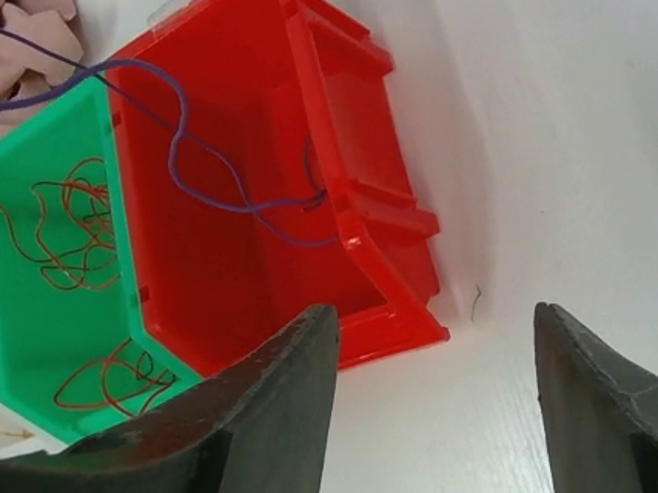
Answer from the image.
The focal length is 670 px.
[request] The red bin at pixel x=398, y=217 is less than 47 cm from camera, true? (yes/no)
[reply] yes
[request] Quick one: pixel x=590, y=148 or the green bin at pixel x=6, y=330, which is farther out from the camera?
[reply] green bin at pixel x=6, y=330
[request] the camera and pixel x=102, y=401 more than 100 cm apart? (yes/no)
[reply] no
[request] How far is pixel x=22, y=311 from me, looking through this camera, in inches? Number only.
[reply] 15.6
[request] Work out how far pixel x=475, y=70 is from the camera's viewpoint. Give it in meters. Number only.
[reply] 0.313
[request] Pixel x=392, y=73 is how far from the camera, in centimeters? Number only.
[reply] 34.1
